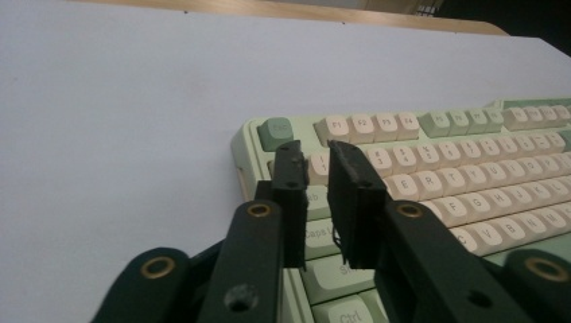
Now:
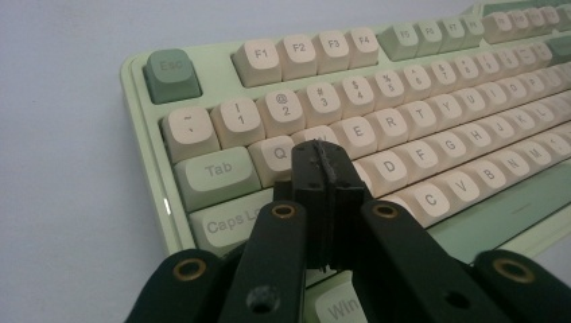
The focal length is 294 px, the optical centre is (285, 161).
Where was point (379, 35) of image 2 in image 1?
[419, 118]
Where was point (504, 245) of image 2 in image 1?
hidden
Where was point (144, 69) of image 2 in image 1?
[258, 128]
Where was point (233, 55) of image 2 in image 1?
[315, 124]
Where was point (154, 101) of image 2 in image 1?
[264, 149]
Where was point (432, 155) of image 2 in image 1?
[463, 208]
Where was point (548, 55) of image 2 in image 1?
[562, 143]
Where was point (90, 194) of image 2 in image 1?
[208, 210]
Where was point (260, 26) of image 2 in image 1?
[325, 104]
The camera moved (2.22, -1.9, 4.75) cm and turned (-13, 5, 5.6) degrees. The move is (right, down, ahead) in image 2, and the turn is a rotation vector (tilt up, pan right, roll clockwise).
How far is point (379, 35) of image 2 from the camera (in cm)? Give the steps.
In image 1: (419, 118)
Lens distortion: small
Without the rotation = (419, 118) rotated by (13, -5, -5.6) degrees = (388, 37)
Parallax in x = 388 - 379 = 9 px, too small to triangulate
Depth by eye ≈ 16.3 cm
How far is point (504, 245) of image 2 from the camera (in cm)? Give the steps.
In image 1: hidden, so can't triangulate
Depth by eye ≈ 12.3 cm
